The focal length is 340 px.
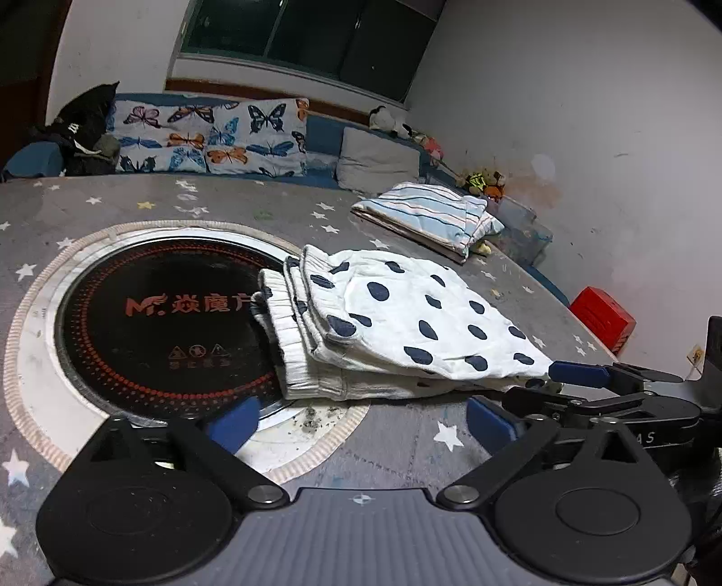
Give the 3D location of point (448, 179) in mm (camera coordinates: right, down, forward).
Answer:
(602, -973, 2174)

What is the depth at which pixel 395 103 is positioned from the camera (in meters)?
2.634

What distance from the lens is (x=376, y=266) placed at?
308mm

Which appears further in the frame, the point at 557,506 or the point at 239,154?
the point at 239,154

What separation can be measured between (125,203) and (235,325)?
0.882 ft

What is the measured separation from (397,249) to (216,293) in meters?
0.278

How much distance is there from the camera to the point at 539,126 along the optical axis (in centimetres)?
167.7

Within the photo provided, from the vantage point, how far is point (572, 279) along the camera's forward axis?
5.367 ft

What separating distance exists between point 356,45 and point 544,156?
186.2 centimetres

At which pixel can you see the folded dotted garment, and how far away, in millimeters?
(405, 324), 262 millimeters

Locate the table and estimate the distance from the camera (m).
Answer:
(405,450), 0.206 m

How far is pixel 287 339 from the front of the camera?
21.3 centimetres

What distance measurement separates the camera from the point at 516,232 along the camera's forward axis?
1.687m

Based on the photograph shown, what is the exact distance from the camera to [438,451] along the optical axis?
0.212 meters

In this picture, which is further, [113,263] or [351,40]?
[351,40]

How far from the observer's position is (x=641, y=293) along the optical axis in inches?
50.40

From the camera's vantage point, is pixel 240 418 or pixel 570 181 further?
pixel 570 181

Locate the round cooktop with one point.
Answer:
[149,316]

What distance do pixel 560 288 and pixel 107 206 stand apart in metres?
2.025

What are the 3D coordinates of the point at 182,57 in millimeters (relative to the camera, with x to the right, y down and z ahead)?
(-1278, -1839, 1564)
